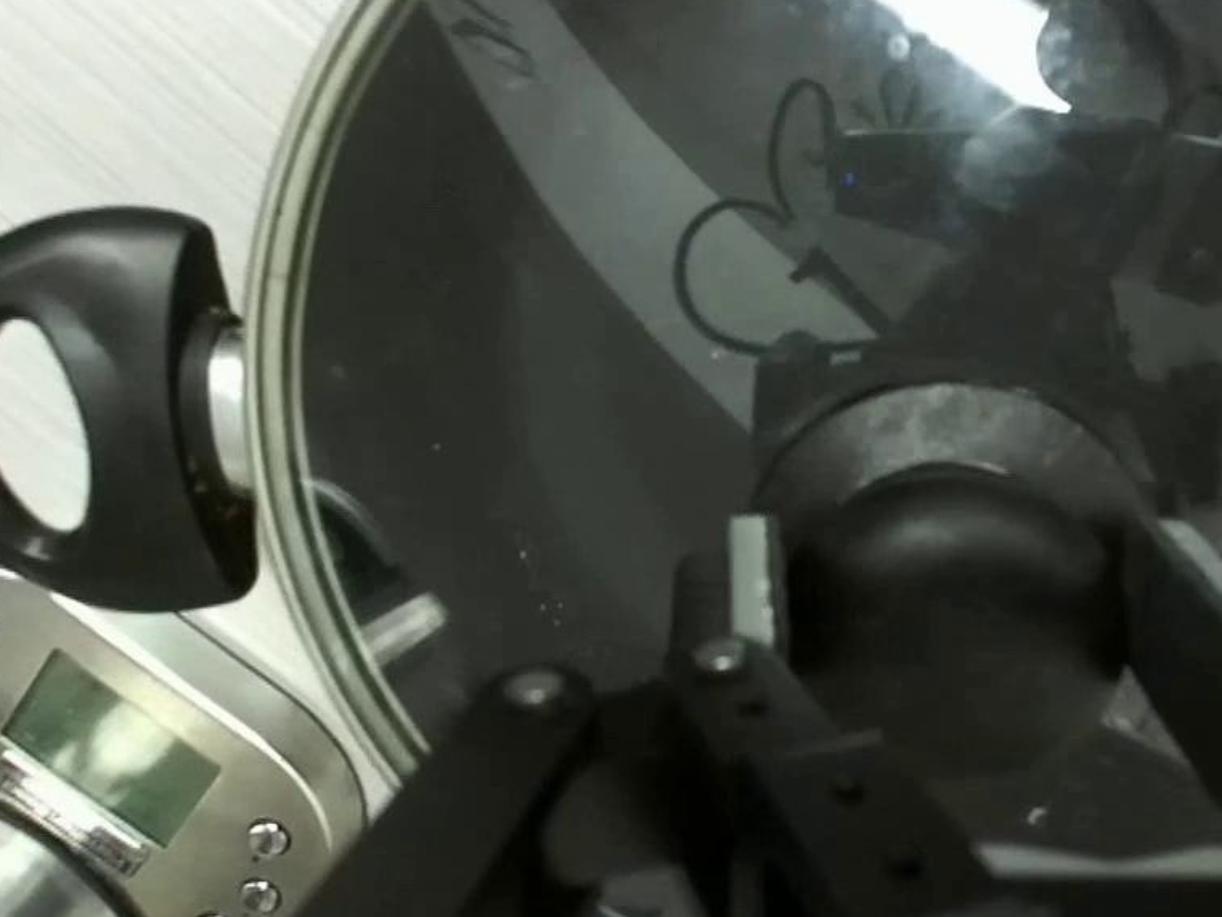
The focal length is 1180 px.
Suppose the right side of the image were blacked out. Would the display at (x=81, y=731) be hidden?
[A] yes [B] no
B
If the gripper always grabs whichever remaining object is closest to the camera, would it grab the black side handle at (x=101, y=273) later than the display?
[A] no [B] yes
A
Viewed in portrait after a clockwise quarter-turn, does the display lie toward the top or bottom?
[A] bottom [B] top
B
